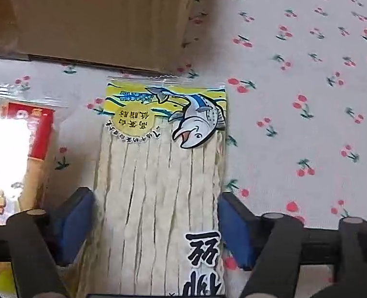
[request] Which one is less deep in the scene, the fish-strip pack @ (161, 169) or the tablecloth @ (314, 54)?
[a] the tablecloth [b] the fish-strip pack
[reply] [b]
[request] Which has the larger depth value, the spot at (265, 179) or the spot at (37, 241)?
[a] the spot at (37, 241) [b] the spot at (265, 179)
[reply] [b]
[request] Guess how far the spot at (358, 181) is from the lens.
[a] 37 inches [b] 13 inches [c] 7 inches [d] 21 inches
[reply] [c]
[request] How far back from the lens is the spot at (204, 188)?
[a] 2 inches [b] 4 inches [c] 7 inches
[reply] [c]
[request] distance from camera to the spot at (257, 20)?
[a] 5 inches [b] 10 inches
[reply] [b]
[request] Determine whether the spot at (192, 182) is positioned at a distance of less than 3.2 inches from the camera.
[a] Yes [b] No
[reply] [b]
[request] If you stretched a string from the spot at (37, 241) straight to the tablecloth @ (314, 54), how long would it be?
[a] 1 inch [b] 2 inches [c] 5 inches [d] 9 inches
[reply] [d]
[request] Could you estimate how far the spot at (134, 28) is from the camera?
[a] 11 inches [b] 5 inches [c] 7 inches [d] 17 inches
[reply] [c]
